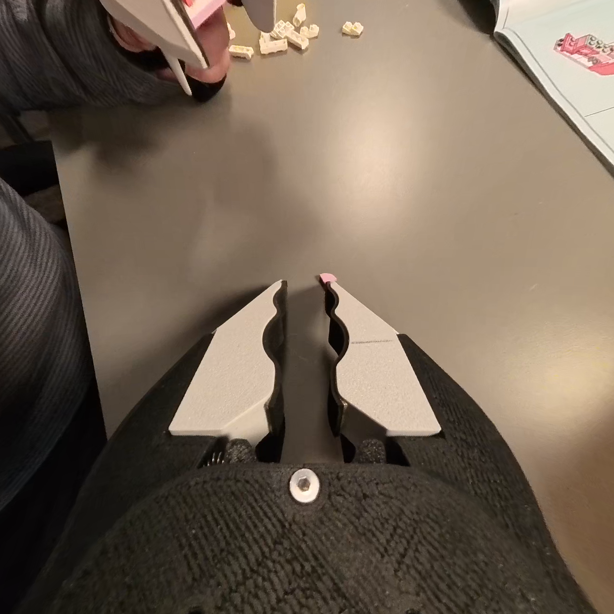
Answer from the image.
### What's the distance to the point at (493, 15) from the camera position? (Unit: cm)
20.6 cm

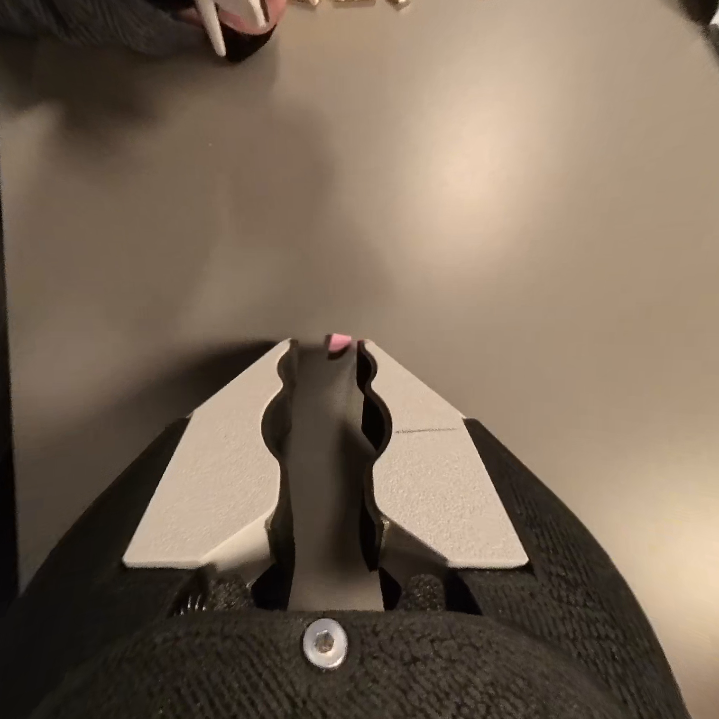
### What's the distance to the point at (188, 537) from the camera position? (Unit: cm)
6.4 cm

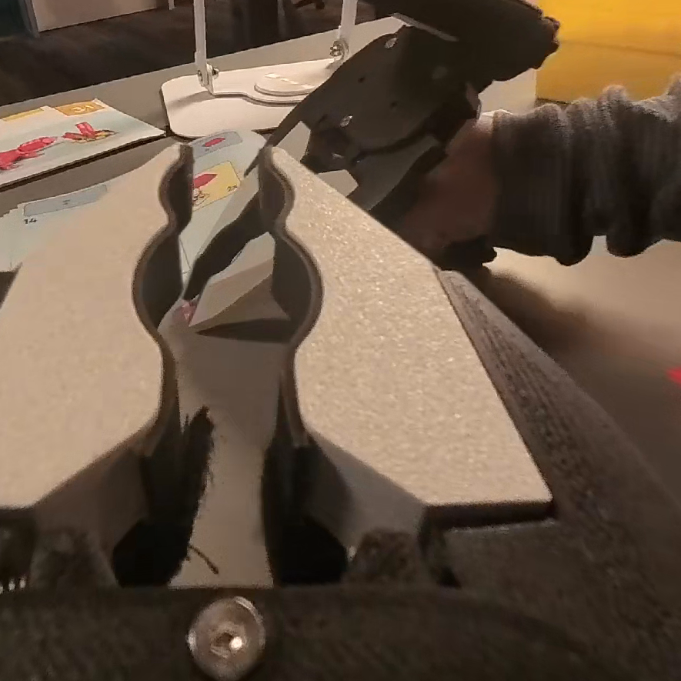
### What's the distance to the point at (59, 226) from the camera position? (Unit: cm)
34.7 cm

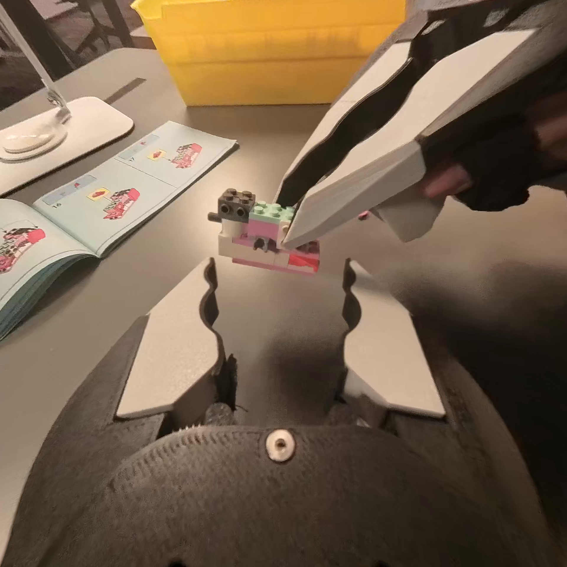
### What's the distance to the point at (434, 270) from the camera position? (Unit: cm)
18.4 cm

